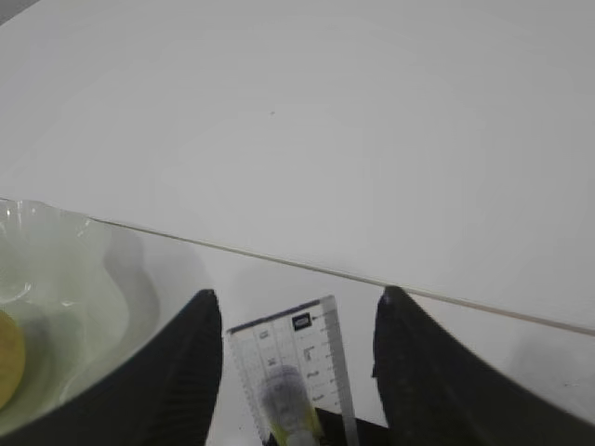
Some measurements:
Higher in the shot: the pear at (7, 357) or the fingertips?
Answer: the fingertips
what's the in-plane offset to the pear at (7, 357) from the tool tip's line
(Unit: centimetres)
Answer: 16.6 left, 11.9 down
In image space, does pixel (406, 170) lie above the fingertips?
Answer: yes
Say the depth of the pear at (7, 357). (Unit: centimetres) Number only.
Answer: 26.9
